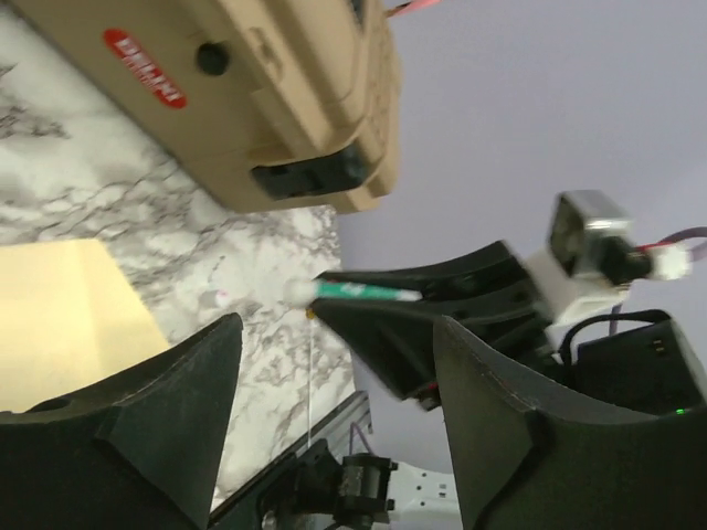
From the fingertips, the distance to the pale yellow paper envelope comes to 29 centimetres.
Centering the tool tip on the red label calls for a sideways translation of 17 centimetres to the left.
The forward offset of the red label from the gripper's fingertips along the gripper's axis is 27 centimetres.
